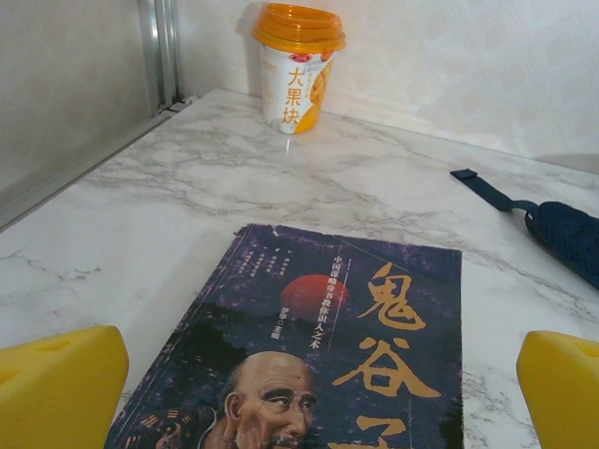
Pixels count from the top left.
Would a small leftward shift of the gripper, as seen by the wrist camera, take it toward or away from the strap at (466, 177)?
Away from.
Suppose a half-photo thumbnail must exclude the strap at (466, 177). Which half, right or left, should it show?
Left.
